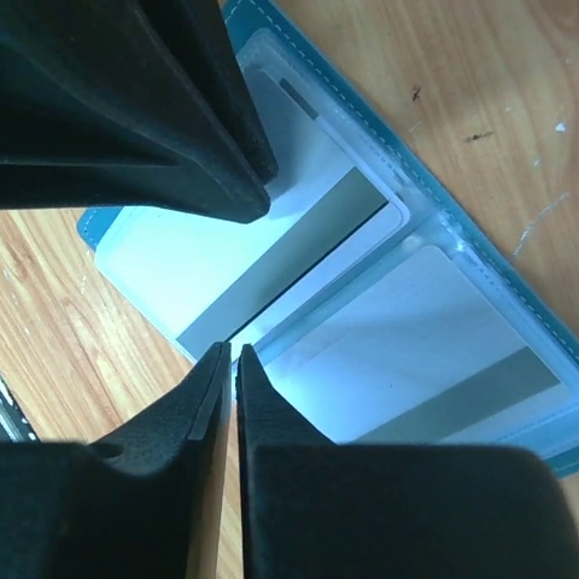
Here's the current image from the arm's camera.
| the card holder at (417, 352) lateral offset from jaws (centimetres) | 5 to the right |
